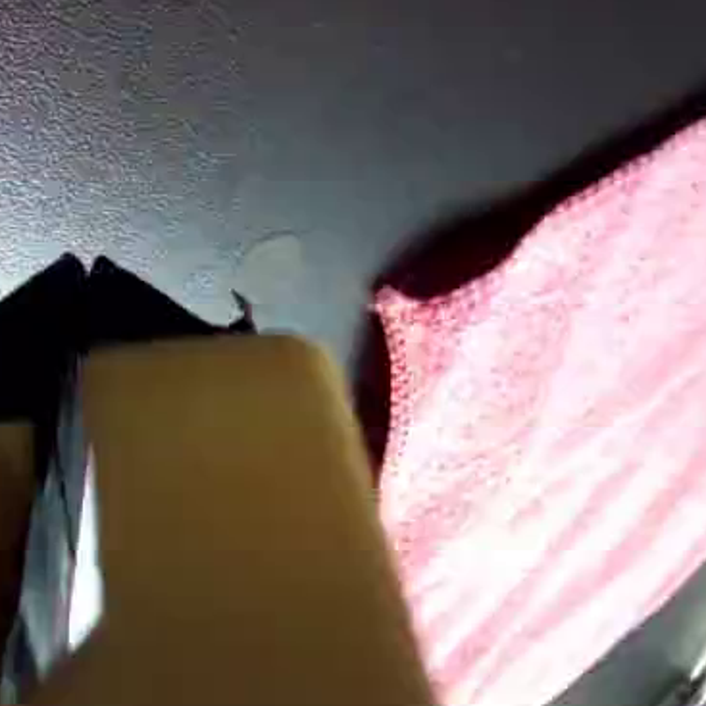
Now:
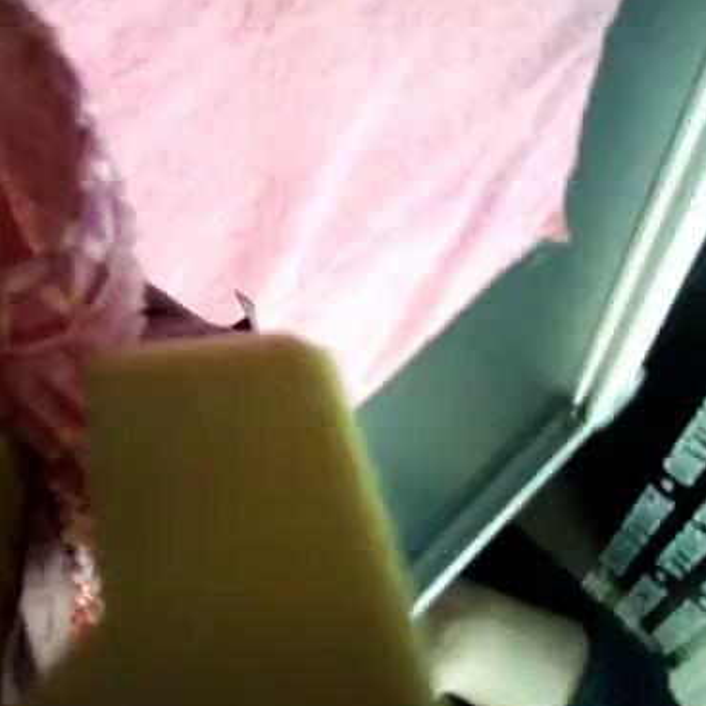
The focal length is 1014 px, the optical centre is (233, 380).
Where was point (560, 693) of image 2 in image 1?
out of view
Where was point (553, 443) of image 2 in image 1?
out of view
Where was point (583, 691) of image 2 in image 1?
out of view
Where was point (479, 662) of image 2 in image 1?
out of view
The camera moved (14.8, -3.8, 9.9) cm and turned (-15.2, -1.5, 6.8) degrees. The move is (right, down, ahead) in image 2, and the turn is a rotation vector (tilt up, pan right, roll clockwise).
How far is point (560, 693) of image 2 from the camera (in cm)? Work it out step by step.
In image 1: out of view, so can't triangulate
Depth by eye ~ 87.5 cm
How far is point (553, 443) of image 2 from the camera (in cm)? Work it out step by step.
In image 1: out of view, so can't triangulate
Depth by eye ~ 70.2 cm
